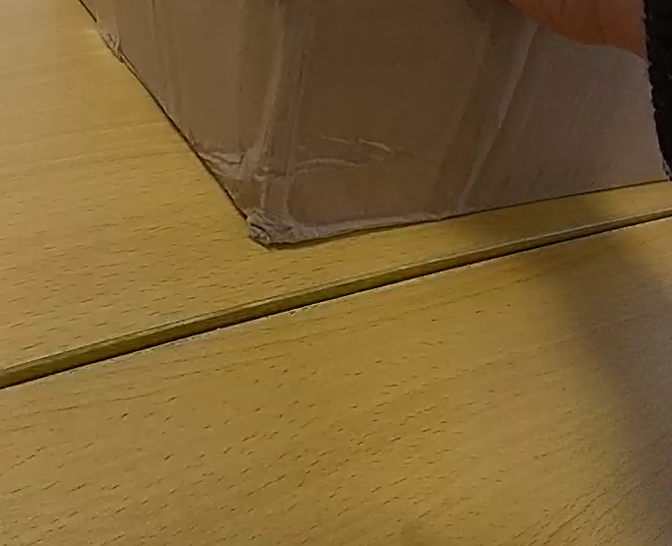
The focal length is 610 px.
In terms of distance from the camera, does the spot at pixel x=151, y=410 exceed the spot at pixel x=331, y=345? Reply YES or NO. NO
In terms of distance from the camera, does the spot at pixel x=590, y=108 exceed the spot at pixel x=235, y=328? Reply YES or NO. YES
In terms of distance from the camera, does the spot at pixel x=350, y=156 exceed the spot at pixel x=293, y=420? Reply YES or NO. YES
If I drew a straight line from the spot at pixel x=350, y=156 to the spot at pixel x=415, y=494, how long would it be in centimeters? 10 centimeters
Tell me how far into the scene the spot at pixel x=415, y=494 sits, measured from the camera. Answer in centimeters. 14 centimeters
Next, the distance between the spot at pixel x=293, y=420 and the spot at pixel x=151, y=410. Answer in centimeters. 4 centimeters
